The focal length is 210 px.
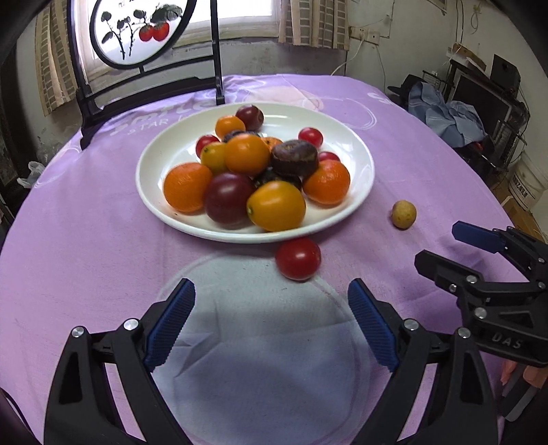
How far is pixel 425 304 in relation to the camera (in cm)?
13.1

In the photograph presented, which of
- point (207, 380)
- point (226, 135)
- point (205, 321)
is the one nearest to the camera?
point (207, 380)

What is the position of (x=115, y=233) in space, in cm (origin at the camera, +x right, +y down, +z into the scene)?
(-15.9, 0.9, 17.2)

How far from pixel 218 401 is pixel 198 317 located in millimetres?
62

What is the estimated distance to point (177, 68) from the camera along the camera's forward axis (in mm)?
747

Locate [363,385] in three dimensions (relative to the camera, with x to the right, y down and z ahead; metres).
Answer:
(0.062, 0.106, 0.100)

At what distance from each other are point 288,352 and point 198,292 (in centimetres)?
7.7

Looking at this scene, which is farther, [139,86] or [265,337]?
[139,86]

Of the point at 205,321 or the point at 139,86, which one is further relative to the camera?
the point at 139,86

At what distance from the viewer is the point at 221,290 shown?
14.5 cm

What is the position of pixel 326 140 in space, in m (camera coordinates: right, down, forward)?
(0.074, -0.112, 0.258)

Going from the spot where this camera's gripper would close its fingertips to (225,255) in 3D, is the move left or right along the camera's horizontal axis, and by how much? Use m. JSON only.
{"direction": "left", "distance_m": 0.035}

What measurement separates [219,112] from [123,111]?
301 mm

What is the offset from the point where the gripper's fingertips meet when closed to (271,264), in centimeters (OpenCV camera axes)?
(0.1, -0.5, 2.9)

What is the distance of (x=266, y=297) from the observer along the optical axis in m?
0.144

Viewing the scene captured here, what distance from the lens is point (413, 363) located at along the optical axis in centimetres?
4.7

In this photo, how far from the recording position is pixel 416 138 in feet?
0.969

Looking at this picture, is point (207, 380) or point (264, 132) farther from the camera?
point (264, 132)

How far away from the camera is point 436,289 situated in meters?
0.138

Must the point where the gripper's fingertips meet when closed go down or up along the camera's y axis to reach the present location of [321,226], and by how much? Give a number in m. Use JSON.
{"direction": "up", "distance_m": 0.034}

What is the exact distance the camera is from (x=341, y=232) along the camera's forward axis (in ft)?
0.588

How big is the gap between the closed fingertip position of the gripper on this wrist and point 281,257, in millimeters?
18

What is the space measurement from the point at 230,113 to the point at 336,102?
0.227 m

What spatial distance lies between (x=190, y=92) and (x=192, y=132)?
21.6cm

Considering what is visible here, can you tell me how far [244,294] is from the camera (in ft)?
0.473

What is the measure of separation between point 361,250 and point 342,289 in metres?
0.042

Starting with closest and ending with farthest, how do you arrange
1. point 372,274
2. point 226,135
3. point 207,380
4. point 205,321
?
point 207,380
point 205,321
point 372,274
point 226,135
